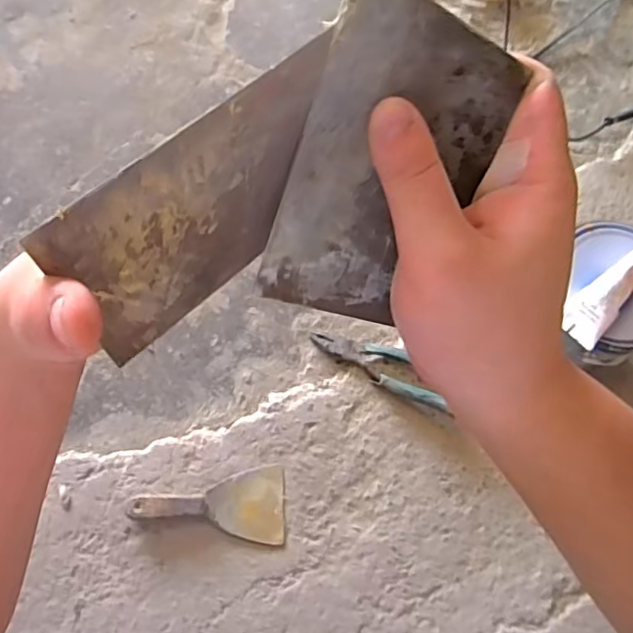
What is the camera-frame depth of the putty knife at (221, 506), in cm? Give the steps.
Opposite edges: (127, 507), (285, 507)
True size across the view: about 20.1 cm
Apparent size = 285 - 127 = 158 px
Focal length: about 590 px
Distance from the camera = focal length * true size / apparent size = 590 * 20.1 / 158 = 75.1 cm
